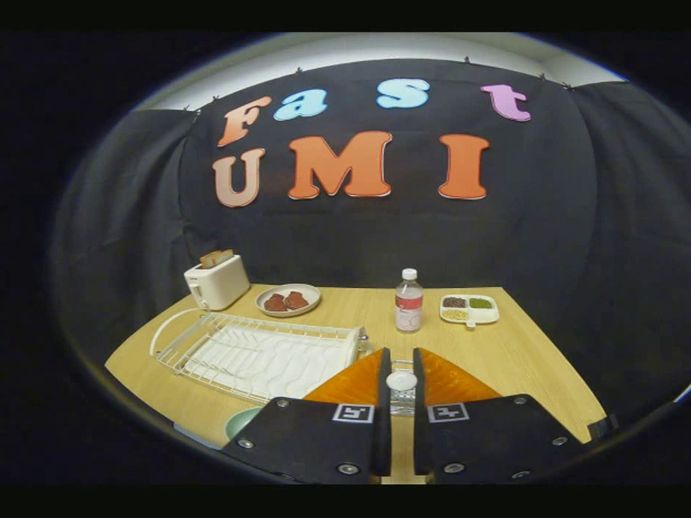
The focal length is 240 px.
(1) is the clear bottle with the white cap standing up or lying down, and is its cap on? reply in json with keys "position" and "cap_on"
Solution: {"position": "upright", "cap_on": true}
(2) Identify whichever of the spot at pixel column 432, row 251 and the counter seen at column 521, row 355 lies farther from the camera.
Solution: the spot at pixel column 432, row 251
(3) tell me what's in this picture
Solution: a two-fingered gripper with orange fingertips reaches over a wooden table with a toaster, a plate of food, a dish rack, a bottle and a divided tray, in front of a black curtain with colorful letters on it.
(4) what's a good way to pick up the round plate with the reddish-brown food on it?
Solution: grip it by the rim and keep it level so the food doesn't slide off.
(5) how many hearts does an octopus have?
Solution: an octopus has three hearts.
